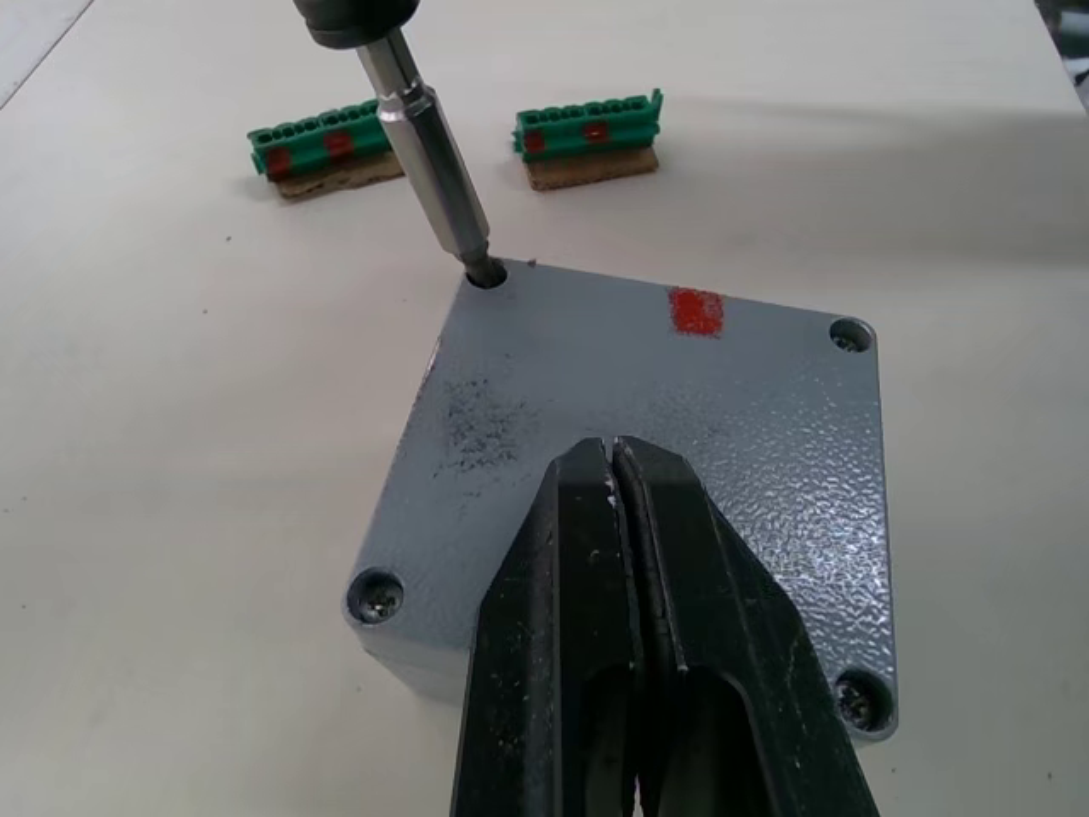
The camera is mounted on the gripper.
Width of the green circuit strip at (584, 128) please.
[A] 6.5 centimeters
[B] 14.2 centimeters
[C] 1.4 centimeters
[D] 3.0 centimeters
C
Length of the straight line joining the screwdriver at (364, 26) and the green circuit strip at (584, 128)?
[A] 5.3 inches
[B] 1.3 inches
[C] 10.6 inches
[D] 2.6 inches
A
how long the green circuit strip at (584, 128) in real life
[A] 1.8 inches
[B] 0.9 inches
A
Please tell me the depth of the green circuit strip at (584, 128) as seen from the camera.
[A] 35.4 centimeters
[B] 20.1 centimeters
B
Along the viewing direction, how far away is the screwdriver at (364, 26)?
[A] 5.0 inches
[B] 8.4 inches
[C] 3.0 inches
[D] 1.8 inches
C
